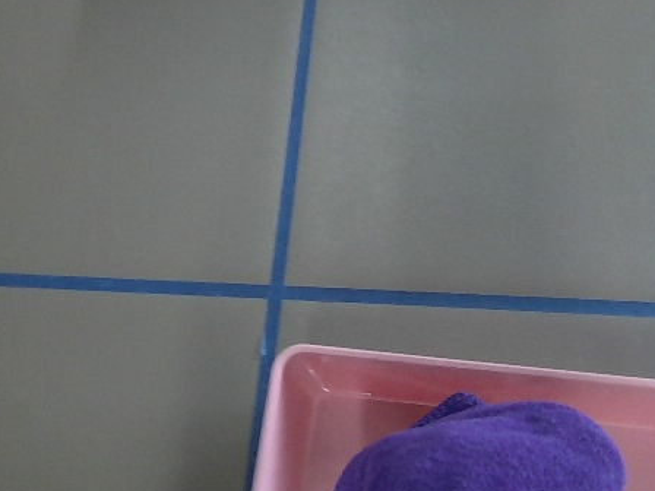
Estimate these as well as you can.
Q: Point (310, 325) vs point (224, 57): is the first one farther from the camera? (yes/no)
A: No
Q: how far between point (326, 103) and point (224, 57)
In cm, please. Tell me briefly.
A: About 9.3 centimeters.
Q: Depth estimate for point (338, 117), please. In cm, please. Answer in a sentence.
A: I'd say 51.4 centimeters.
